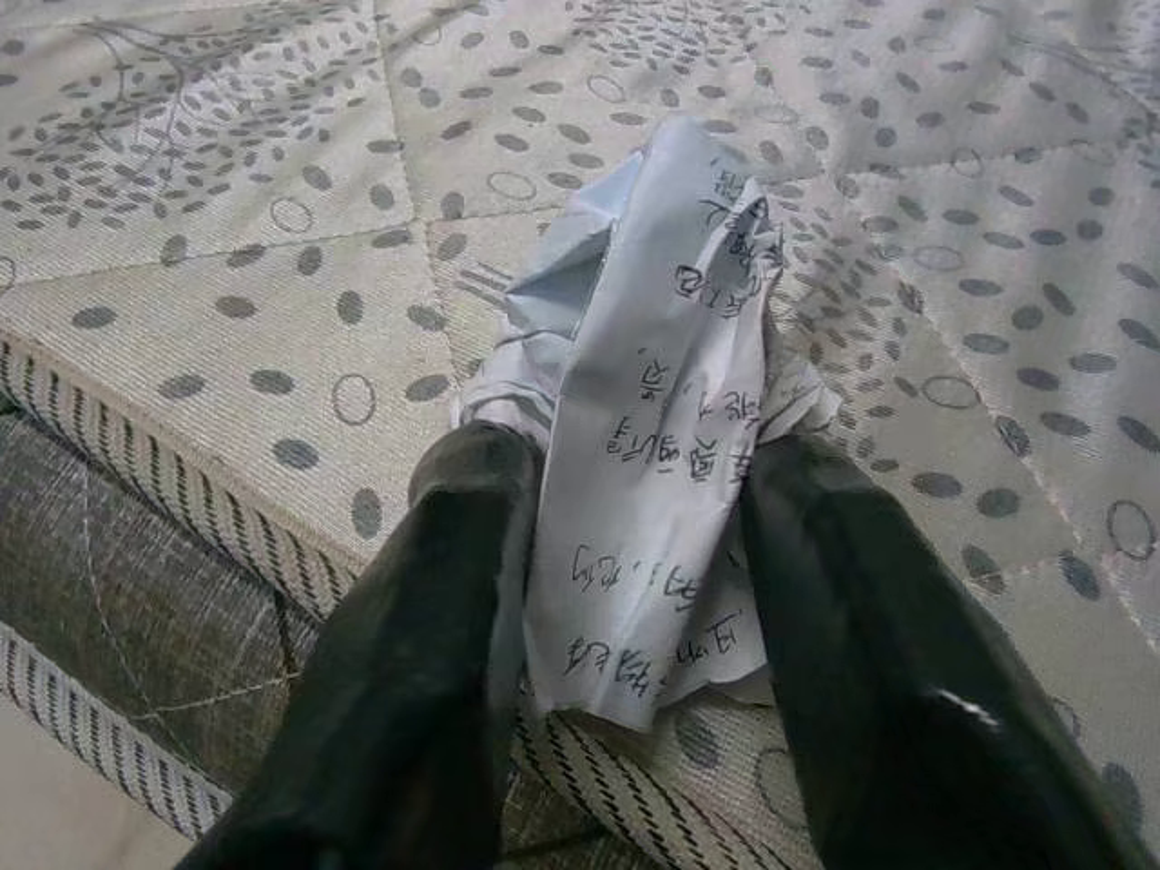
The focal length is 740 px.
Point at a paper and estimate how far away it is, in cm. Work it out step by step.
Position in the image: (629, 357)
Edge pixels: (591, 185), (719, 682)
Apparent size = √((719 - 591)² + (682 - 185)²) = 513 px
Real size ≈ 7.1 cm
Distance = focal length · real size / apparent size = 740 · 7.1 / 513 = 10.2 cm
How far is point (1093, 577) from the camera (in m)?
0.109
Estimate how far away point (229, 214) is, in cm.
14.2
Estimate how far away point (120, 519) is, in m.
0.108
